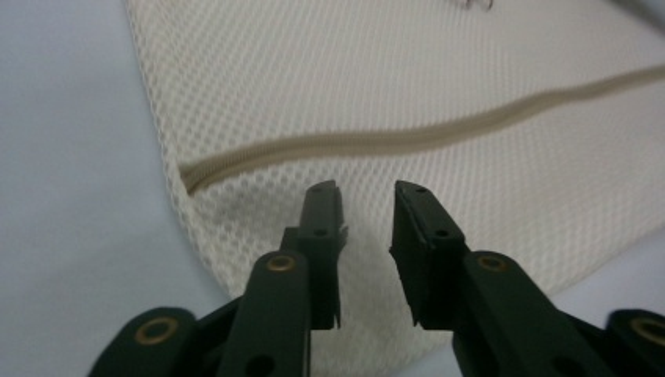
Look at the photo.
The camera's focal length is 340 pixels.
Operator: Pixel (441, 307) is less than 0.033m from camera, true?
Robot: No
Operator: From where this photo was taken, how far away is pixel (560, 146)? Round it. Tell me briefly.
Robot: Pixel (560, 146) has a depth from the camera of 0.19m.
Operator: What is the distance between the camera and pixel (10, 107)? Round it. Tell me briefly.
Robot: Pixel (10, 107) lies at roughly 0.13m from the camera.
